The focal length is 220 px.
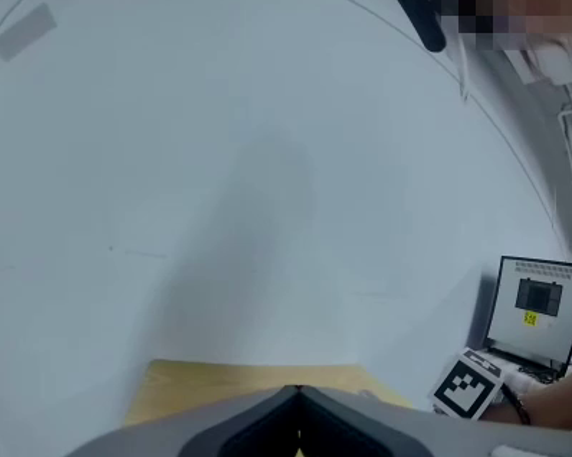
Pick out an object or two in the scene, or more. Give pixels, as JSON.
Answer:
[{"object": "lit computer monitor", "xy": [538, 303]}]

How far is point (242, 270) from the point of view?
500 millimetres

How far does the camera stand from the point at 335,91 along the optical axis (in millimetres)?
628

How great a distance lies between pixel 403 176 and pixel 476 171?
579mm

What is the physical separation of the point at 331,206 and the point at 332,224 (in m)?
0.051

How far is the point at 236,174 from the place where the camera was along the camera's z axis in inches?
20.42

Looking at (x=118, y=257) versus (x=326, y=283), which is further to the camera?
(x=326, y=283)

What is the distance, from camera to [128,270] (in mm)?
426

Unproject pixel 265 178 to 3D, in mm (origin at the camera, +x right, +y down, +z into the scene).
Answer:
(-51, -122, 538)

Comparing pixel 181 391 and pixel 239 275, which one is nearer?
pixel 181 391

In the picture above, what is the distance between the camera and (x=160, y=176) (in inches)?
18.44

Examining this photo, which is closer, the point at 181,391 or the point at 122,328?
the point at 181,391

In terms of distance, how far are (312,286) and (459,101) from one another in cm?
119.3

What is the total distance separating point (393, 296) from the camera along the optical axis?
62.7cm

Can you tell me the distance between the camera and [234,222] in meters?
0.507

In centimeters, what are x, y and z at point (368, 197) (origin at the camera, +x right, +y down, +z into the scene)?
(24.1, -9.7, 62.6)

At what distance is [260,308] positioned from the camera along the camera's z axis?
1.646 feet

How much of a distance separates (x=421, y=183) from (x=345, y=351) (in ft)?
2.087
